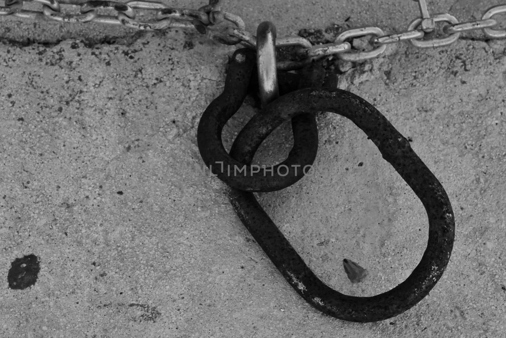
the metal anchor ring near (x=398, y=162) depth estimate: 599 millimeters
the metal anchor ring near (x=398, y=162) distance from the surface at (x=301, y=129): 91 millimeters
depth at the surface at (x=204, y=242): 657 millimeters
